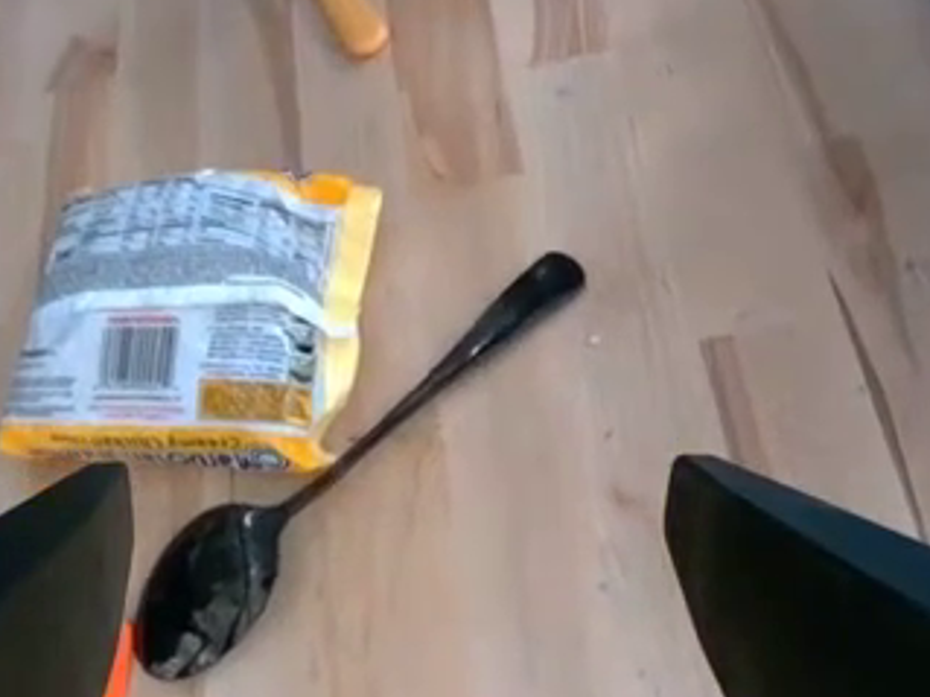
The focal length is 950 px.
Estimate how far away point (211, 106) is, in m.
0.424
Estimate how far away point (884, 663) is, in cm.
7.6
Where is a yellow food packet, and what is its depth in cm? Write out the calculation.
Pixel: (190, 357)
Edges: (37, 307), (358, 324)
Span in the image = sqrt((358 - 37)**2 + (324 - 307)**2) = 321 px
Real span ~ 12.0 cm
Distance from the camera = focal length * real span / span in the image = 950 * 12.0 / 321 = 35.5 cm
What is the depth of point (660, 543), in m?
0.288
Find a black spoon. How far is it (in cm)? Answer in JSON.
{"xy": [214, 570], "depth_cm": 31.7}
